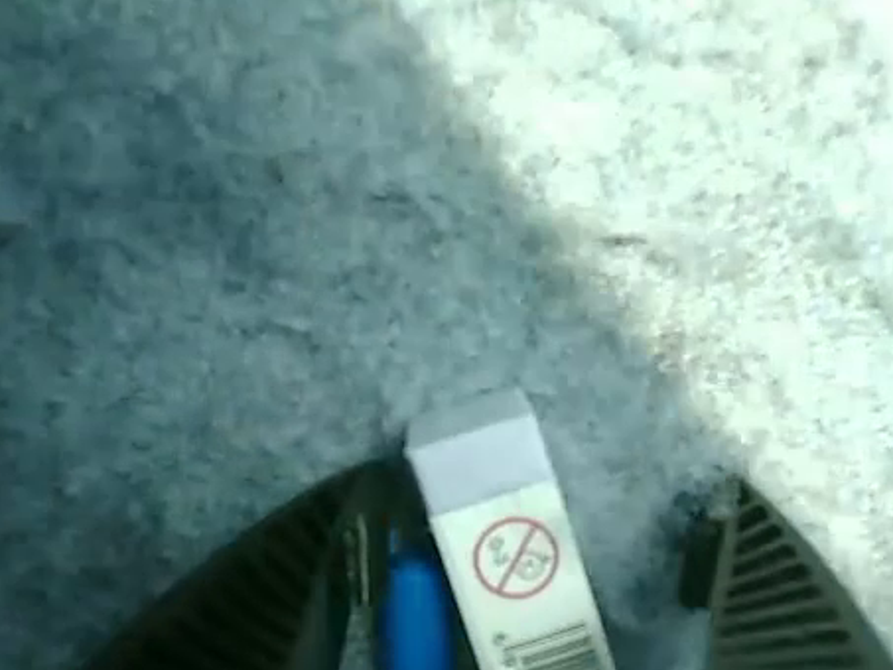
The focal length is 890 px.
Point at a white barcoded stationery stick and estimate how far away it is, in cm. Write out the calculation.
Pixel: (501, 531)
Opposite edges: (465, 631), (590, 589)
Apparent span = √((590 - 465)² + (631 - 589)²) = 132 px
Actual span ≈ 1.5 cm
Distance = focal length · actual span / apparent span = 890 · 1.5 / 132 = 10.1 cm
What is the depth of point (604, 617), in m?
0.121
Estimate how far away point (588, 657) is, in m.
0.105
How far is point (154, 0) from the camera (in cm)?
10.6
